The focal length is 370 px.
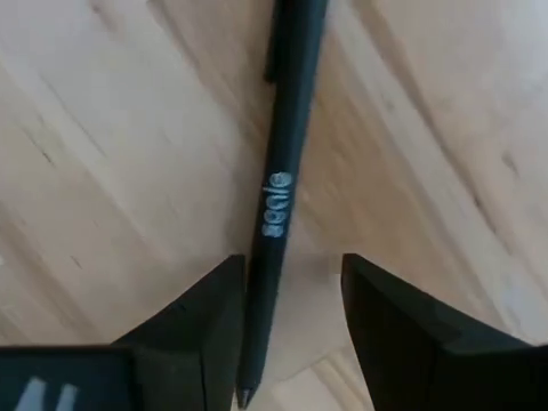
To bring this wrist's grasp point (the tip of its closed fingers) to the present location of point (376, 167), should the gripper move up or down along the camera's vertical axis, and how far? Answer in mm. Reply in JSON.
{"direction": "up", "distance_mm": 30}

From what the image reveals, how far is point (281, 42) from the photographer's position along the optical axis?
0.321 feet

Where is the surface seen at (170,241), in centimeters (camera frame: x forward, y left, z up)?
(11.5, 3.3, -1.1)

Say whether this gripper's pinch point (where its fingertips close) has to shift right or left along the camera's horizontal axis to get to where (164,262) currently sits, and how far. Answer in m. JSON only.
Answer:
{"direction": "left", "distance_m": 0.042}

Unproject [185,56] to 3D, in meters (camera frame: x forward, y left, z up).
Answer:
(0.102, 0.025, 0.042)

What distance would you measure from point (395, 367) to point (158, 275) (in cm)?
7.6

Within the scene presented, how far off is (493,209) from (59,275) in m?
0.14

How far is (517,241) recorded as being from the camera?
4.40 inches

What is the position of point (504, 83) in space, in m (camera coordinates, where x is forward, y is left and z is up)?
(0.101, -0.062, 0.033)

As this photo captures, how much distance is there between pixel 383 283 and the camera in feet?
0.28

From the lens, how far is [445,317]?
0.07 meters

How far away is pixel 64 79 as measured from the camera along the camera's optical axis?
0.342 feet

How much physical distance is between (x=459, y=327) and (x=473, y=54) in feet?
0.24

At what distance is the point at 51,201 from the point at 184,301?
0.07 metres

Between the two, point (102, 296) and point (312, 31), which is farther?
point (102, 296)

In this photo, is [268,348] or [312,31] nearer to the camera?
[312,31]

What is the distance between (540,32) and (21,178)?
0.505ft

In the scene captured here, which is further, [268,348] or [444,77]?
[268,348]

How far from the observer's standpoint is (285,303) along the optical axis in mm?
119

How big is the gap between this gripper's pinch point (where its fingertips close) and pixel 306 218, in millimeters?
15

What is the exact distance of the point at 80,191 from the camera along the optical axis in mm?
112

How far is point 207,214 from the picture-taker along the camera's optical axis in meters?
0.11

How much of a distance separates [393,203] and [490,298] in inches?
1.73

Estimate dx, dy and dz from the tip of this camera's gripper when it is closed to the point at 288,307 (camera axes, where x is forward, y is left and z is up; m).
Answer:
(0.010, 0.002, -0.014)

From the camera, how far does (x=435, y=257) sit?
0.373 ft
